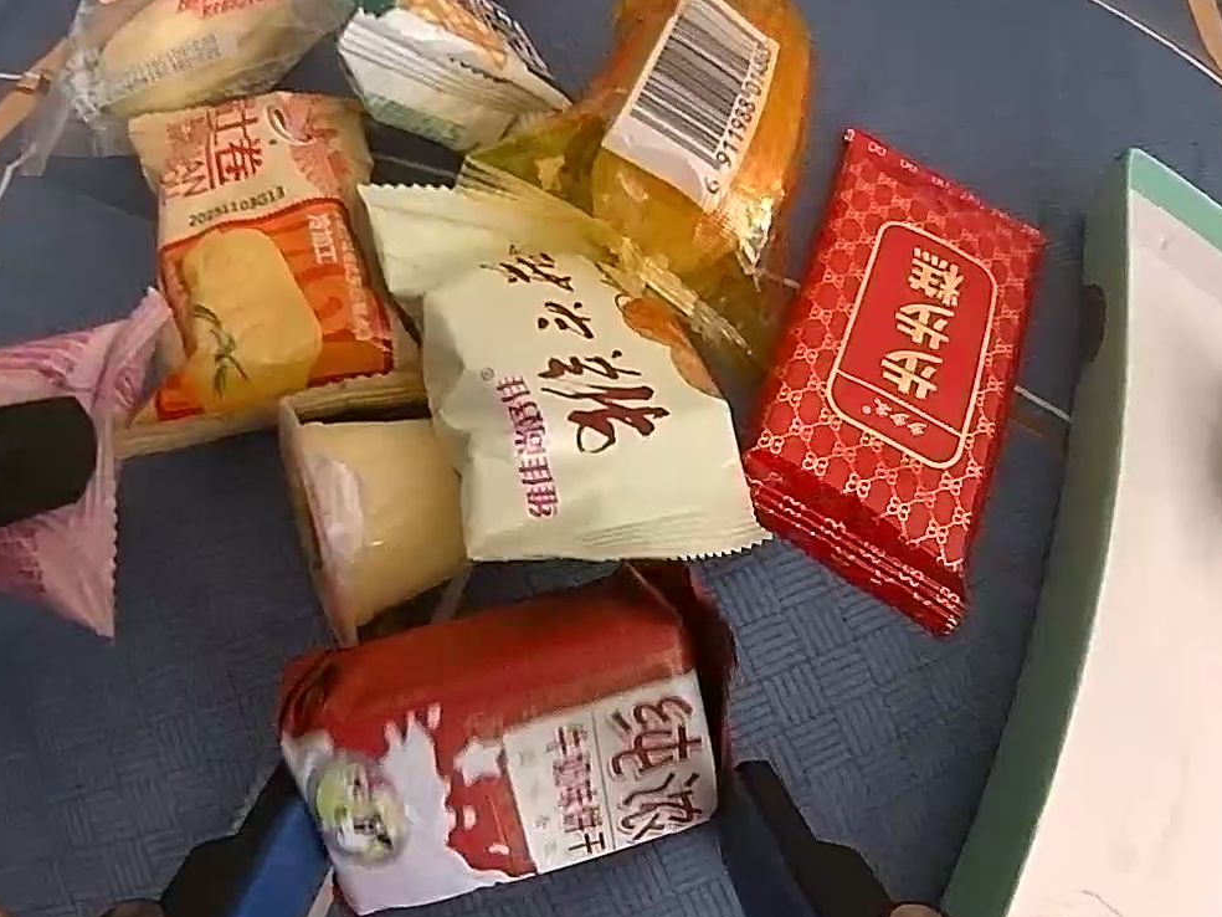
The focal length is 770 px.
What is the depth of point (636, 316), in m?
0.137
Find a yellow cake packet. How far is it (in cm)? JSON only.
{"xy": [701, 103], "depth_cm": 12.2}
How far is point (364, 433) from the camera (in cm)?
12.3
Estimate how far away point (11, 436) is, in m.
0.093
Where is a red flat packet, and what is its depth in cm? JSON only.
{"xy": [899, 363], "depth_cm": 14.2}
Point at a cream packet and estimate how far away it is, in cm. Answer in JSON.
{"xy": [576, 413], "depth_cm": 11.6}
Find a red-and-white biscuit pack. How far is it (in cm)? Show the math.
Pixel: (503, 749)
Edge pixels: (302, 799), (721, 682)
Apparent size = sqrt((721 - 302)^2 + (799 - 682)^2) = 435 px
Physical size ≈ 6.4 cm
Depth = focal length * physical size / apparent size = 770 * 6.4 / 435 = 11.3 cm
